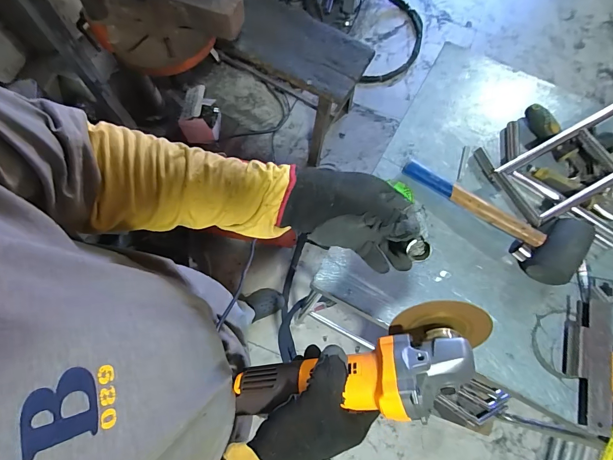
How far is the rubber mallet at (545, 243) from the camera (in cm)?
56.5
